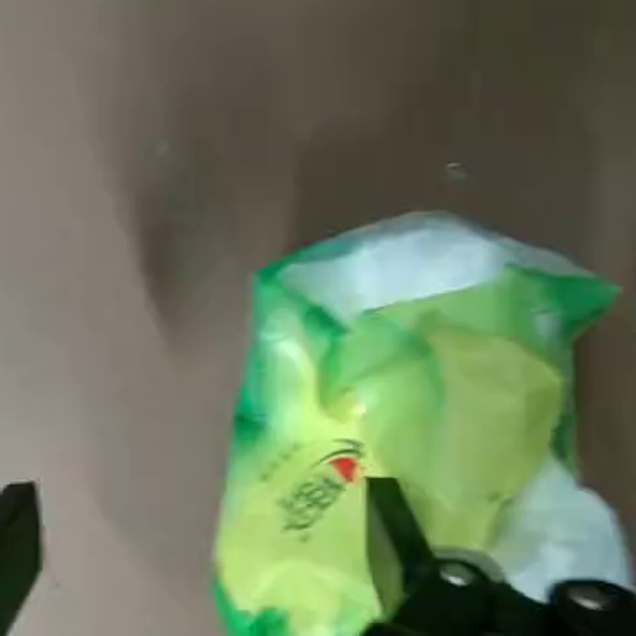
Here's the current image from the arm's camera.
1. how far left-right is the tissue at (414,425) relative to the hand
1.8 inches right.
